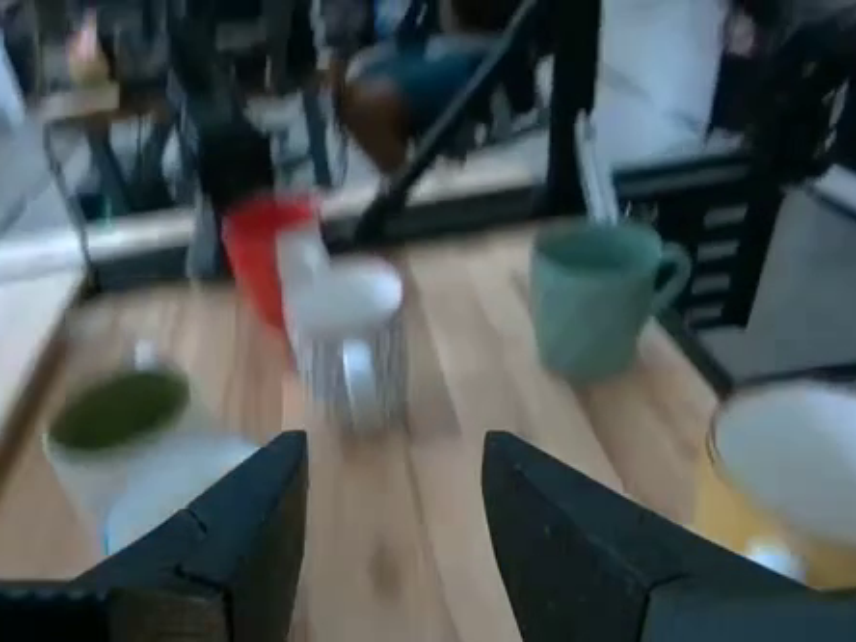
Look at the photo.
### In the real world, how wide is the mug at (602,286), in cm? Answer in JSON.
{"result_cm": 10.8}

